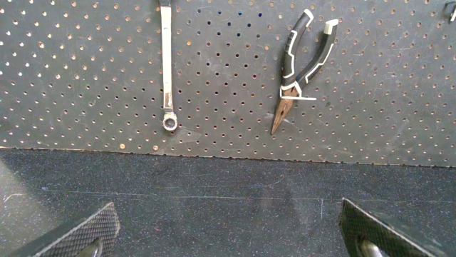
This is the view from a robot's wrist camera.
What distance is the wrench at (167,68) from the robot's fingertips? 257 millimeters
